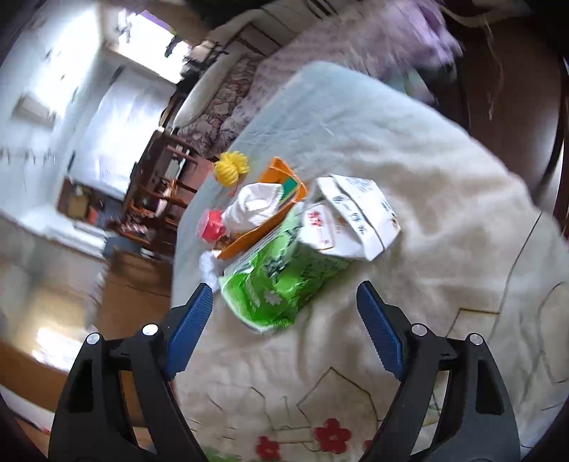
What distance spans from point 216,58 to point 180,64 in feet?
3.875

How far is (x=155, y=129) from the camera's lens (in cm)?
167.4

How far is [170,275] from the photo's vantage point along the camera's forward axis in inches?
57.55

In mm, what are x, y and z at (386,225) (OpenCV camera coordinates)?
(54, -1, 110)

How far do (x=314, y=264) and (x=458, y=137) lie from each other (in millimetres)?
127

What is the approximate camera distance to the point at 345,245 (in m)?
0.109

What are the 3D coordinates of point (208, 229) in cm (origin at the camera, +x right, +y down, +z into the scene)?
(-9.9, 0.3, 27.1)

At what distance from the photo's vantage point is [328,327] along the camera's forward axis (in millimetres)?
130

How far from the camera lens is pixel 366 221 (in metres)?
0.110

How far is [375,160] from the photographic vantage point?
142 millimetres

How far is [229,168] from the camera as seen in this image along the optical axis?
0.272 m

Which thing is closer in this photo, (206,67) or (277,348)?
(277,348)

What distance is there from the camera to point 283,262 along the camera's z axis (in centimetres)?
12.7

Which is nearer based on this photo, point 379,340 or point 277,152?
point 379,340

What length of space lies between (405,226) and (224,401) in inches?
9.28

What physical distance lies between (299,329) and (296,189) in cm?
11.0

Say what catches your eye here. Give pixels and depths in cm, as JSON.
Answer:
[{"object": "orange box", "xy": [273, 209], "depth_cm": 18.1}, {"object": "green packet", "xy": [273, 284], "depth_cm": 12.9}, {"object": "white crumpled carton", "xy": [352, 217], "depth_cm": 11.0}]

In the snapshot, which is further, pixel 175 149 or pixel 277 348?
pixel 175 149
